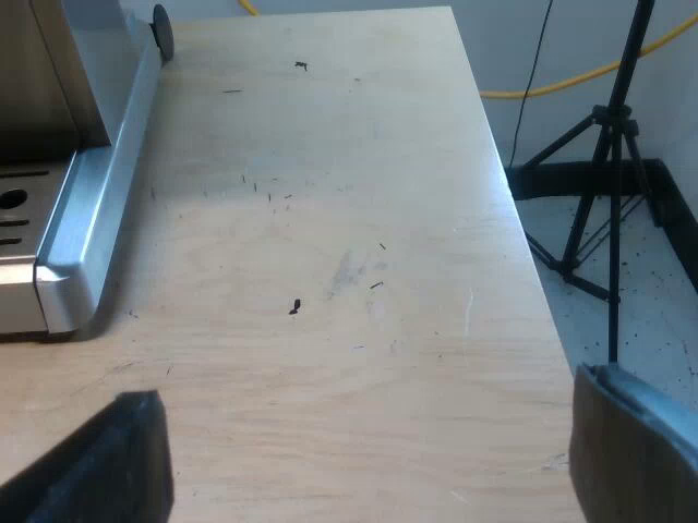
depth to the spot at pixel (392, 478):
35.0 cm
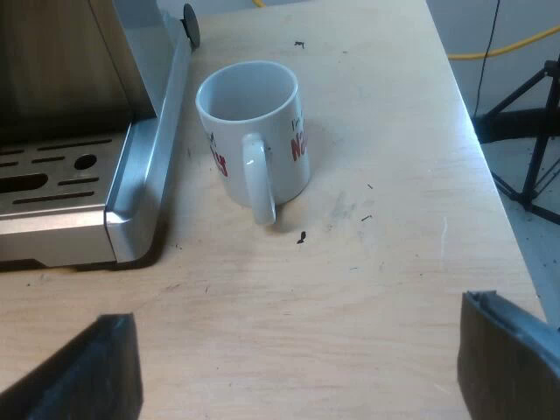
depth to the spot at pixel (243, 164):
38.8 cm
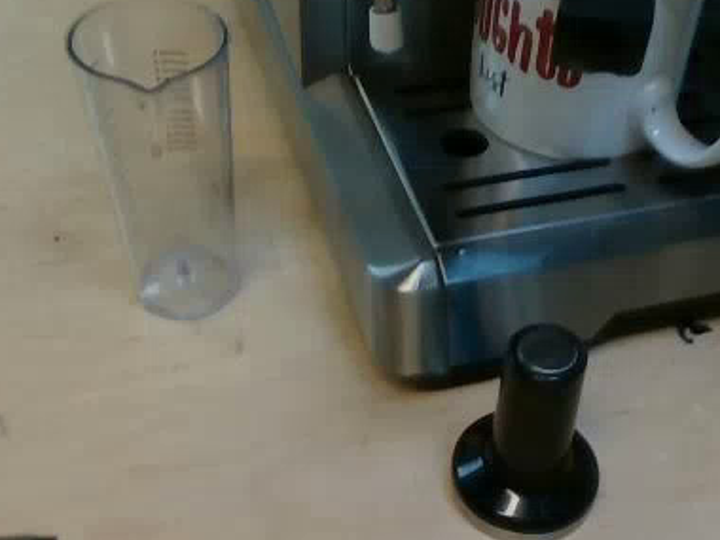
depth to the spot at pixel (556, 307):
40.3 cm
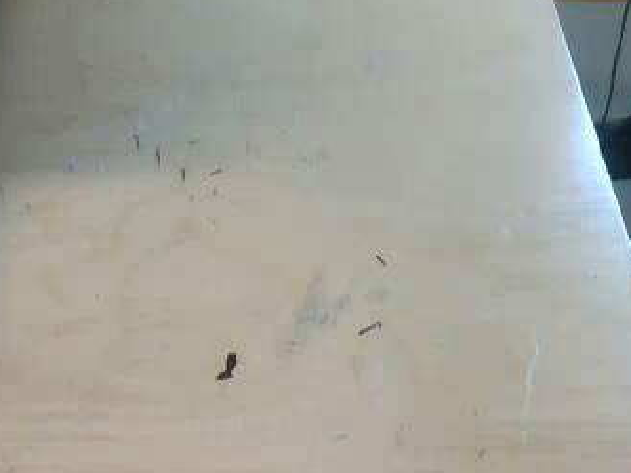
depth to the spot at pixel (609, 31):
126.4 cm
